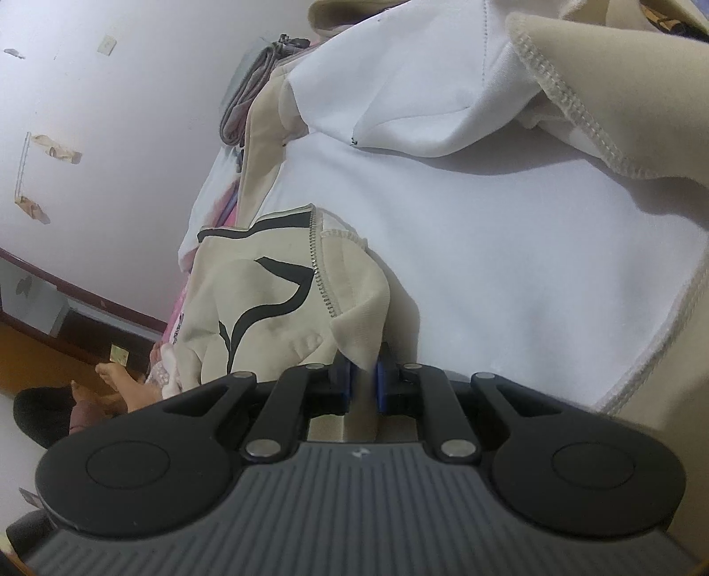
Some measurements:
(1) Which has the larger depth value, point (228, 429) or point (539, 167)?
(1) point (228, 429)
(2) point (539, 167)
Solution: 2
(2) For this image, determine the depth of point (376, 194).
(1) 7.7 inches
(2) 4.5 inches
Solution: 1
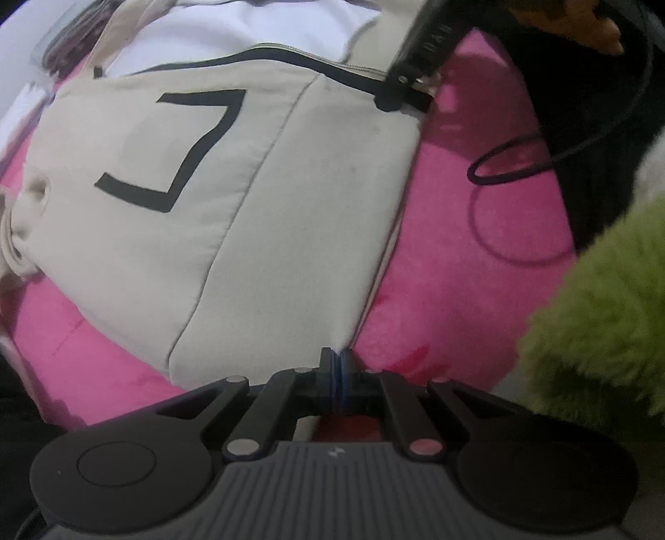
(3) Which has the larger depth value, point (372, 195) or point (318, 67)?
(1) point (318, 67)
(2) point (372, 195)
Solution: 1
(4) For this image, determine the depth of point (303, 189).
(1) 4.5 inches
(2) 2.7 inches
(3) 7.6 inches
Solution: 3
